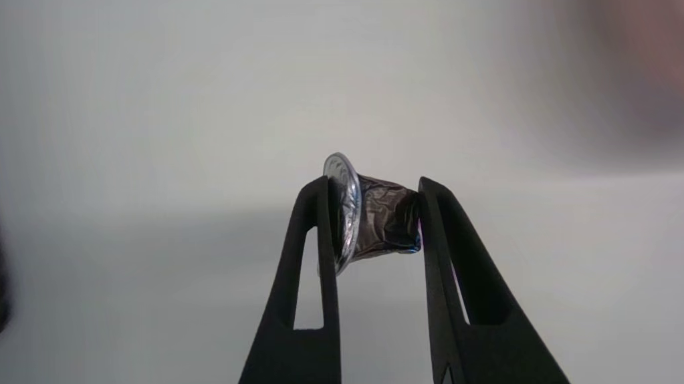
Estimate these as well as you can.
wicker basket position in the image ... Not in the image
spatial distance point x=224, y=370 to the white counter at x=112, y=100 ... 5.4 inches
point x=44, y=1 depth ... 8.0 inches
depth reading for point x=463, y=26 ... 8.0 inches
